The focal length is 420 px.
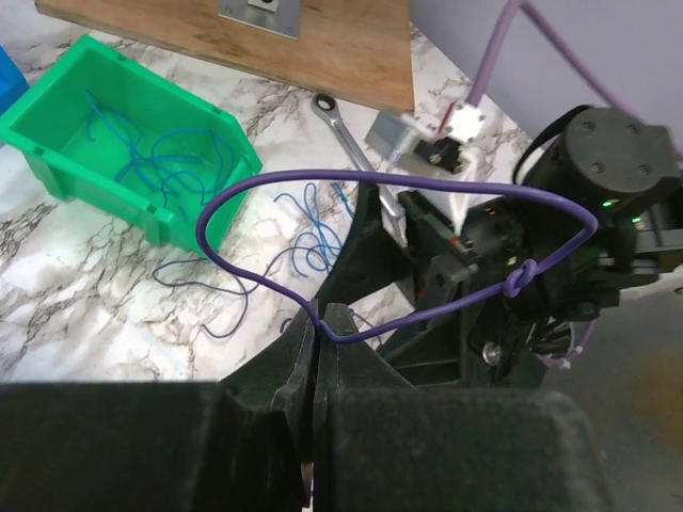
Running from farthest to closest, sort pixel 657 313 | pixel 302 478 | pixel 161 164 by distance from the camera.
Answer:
pixel 657 313, pixel 161 164, pixel 302 478

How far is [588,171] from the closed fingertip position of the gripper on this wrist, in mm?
172

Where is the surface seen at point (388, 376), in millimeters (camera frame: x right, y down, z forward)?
(9, 23, 82)

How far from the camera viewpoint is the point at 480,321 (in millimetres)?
508

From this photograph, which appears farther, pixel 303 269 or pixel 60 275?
pixel 303 269

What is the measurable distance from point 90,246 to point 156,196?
0.247 ft

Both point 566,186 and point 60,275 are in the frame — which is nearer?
point 566,186

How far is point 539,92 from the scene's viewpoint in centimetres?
63.9

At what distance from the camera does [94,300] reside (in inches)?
14.25

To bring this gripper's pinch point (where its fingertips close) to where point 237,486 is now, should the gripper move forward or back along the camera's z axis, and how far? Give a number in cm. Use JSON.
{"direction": "back", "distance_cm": 10.5}

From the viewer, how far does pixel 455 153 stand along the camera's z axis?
9.14 inches

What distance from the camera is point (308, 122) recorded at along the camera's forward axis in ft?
1.678

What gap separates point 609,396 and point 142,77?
0.655 meters

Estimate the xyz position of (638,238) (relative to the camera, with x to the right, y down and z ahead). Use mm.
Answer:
(197, -15, 277)

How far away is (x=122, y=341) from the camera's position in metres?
0.360

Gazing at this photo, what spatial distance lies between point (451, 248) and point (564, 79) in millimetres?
518

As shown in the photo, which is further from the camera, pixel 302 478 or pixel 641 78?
pixel 641 78

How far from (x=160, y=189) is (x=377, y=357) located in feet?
1.248

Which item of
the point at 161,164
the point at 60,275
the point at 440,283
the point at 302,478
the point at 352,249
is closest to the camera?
the point at 302,478

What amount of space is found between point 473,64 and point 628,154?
1.629 ft

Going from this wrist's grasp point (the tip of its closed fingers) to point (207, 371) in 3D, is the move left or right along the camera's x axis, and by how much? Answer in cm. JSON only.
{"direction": "left", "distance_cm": 11.8}

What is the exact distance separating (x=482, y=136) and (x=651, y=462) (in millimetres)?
497

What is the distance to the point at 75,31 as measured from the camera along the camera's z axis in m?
0.432

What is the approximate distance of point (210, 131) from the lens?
39.3 cm

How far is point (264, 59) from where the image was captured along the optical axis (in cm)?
50.0

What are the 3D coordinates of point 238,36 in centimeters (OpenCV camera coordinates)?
(-12.7, -26.8, 49.5)

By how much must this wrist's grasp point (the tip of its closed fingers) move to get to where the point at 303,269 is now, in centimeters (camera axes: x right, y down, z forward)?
(-3.7, -1.0, 29.8)
